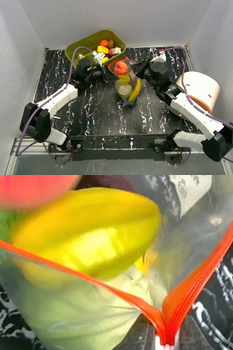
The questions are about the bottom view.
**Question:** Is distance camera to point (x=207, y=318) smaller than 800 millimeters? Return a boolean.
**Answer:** true

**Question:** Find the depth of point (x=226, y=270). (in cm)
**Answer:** 51.5 centimeters

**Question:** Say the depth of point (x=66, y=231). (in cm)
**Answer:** 19.1 centimeters

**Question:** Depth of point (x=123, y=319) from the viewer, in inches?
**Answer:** 7.9 inches

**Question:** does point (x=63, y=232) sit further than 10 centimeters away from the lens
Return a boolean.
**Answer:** true

